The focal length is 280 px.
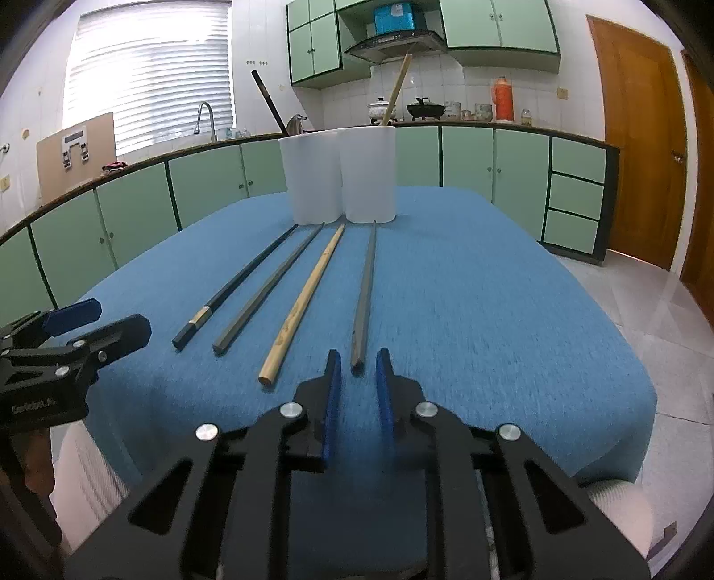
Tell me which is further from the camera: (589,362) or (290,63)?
(290,63)

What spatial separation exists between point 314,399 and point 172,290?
0.213m

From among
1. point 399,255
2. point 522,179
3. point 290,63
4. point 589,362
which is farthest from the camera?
point 290,63

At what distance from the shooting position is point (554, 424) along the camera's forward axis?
0.087m

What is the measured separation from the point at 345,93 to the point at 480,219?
2.701 m

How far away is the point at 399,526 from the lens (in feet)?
0.226

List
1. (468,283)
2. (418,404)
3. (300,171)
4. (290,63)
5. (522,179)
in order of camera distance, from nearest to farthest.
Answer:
(418,404)
(468,283)
(300,171)
(522,179)
(290,63)

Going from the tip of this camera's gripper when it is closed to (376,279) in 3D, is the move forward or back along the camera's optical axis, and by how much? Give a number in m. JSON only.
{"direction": "forward", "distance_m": 0.078}

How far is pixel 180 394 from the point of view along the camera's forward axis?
115 mm

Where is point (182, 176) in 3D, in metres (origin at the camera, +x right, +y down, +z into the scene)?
(-0.967, -0.640, 1.175)

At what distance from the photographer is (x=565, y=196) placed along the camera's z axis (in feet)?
3.993

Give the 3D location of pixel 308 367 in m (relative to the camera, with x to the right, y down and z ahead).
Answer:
(-0.025, 0.037, 0.133)

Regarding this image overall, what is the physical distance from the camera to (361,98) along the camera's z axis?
2170mm

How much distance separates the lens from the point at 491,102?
61.77 inches

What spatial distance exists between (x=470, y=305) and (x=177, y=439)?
0.184 m

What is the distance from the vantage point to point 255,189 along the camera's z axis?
5.196ft

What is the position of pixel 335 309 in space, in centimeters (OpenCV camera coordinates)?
(-1.5, 1.1, 17.6)

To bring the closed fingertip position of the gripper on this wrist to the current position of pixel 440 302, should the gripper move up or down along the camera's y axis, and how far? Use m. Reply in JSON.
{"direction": "up", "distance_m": 0.030}

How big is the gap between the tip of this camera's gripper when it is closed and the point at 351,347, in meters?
0.015

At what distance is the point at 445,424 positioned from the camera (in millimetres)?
71

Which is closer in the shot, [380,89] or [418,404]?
[418,404]

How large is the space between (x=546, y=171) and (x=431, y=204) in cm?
139.5

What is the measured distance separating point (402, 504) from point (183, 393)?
0.385 ft

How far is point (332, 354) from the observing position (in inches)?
4.82

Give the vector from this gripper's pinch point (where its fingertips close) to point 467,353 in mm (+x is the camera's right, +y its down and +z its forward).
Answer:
(55, -5, 4)

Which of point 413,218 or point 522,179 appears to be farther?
point 522,179

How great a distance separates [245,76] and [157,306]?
8.162ft
